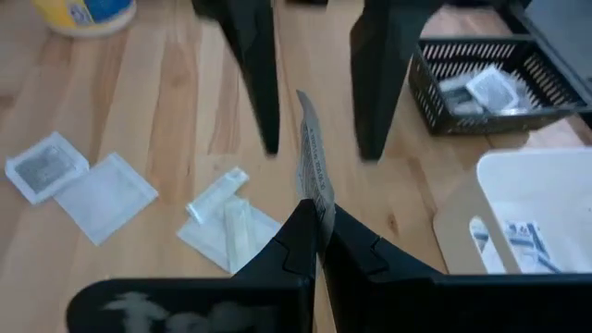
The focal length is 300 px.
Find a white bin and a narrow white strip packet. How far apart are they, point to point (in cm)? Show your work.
White bin: pixel (527, 185), depth ≈ 25.6 cm
Narrow white strip packet: pixel (208, 203), depth ≈ 25.9 cm
Offset in the image plane ≈ 27.5 cm
Depth offset = 25.9 − 25.6 = 0.3 cm
Distance = √(offset in the image plane² + depth offset²) = √(27.5² + 0.3²) = 27.5 cm
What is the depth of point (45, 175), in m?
0.256
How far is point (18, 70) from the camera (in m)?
0.317
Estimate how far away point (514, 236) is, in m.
0.259
